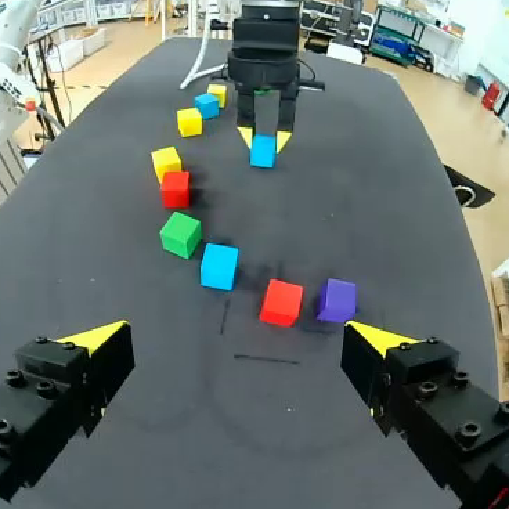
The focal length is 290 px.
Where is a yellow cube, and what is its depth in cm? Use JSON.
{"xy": [166, 161], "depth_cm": 33.5}
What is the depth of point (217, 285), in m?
0.264
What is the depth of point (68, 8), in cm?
272.8
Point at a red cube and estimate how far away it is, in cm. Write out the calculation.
Location: (284, 299)
Edge pixels: (264, 299), (300, 308)
Apparent size = sqrt((300 - 264)^2 + (308 - 299)^2) = 37 px
Physical size: about 3.1 cm
Depth = focal length * physical size / apparent size = 290 * 3.1 / 37 = 24.3 cm
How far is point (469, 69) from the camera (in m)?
2.917
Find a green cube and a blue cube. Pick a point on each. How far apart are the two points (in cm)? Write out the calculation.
Green cube: pixel (181, 233), depth: about 27.3 cm
Blue cube: pixel (219, 260), depth: about 25.7 cm
Offset in the image plane: about 4.4 cm
Depth offset = 27.3 - 25.7 = 1.6 cm
Straight-line distance = sqrt(offset in the image plane^2 + depth offset^2) = sqrt(4.4^2 + 1.6^2) = 4.7 cm
